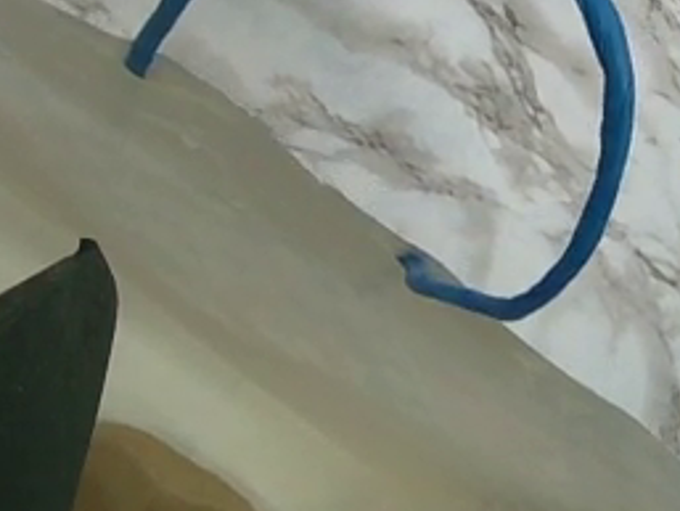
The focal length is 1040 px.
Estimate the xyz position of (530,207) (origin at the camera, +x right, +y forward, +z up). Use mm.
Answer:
(101, 542, 25)

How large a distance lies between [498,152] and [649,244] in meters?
0.098

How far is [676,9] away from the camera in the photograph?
0.584 meters

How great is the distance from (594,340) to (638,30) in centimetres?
18.1

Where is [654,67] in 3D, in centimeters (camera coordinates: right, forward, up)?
(18.0, 57.4, 10.7)

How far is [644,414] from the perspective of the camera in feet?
1.768

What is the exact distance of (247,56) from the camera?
0.518 metres

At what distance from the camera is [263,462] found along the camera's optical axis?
490 mm

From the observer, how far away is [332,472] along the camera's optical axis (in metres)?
0.495

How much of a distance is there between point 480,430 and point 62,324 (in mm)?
210

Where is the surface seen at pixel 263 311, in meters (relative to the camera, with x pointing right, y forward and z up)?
(-0.024, 0.342, -0.017)

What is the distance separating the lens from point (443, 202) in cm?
53.0

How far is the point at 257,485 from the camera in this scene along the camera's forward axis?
487 mm

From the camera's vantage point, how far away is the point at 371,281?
0.271m

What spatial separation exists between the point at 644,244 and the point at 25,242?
313 mm

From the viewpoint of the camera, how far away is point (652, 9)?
58.0 cm

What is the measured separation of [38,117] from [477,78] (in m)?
0.301
